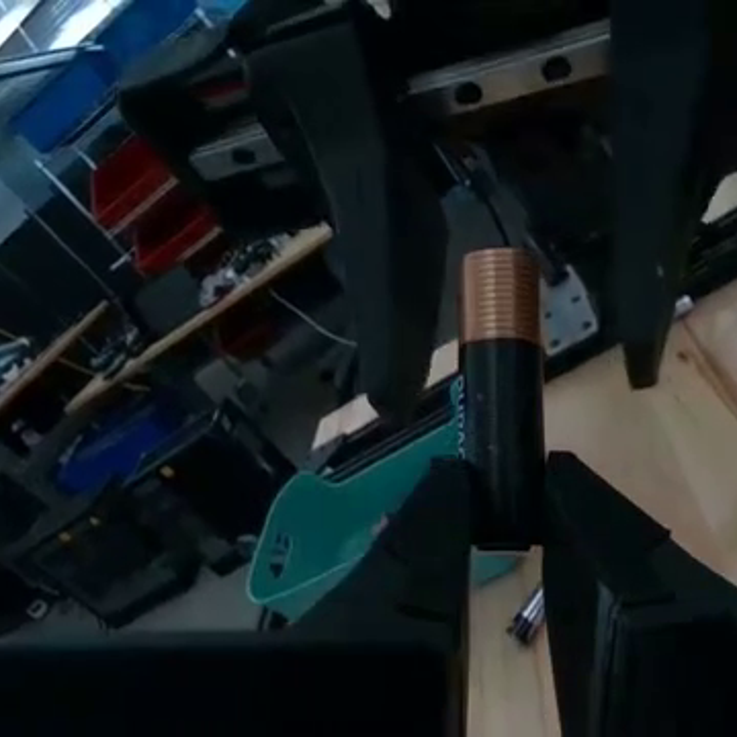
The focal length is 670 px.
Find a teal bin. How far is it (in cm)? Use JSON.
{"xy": [324, 514], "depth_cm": 56.6}
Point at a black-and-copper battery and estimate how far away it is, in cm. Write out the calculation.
Position in the image: (502, 355)
Edges: (502, 248), (502, 549)
Size in the image = 549 − 248 = 301 px
Physical size ≈ 5.0 cm
Depth = focal length × physical size / size in the image = 670 × 5.0 / 301 = 11.1 cm
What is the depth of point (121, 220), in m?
3.387
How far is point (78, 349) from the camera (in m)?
3.385
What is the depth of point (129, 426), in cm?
296.4
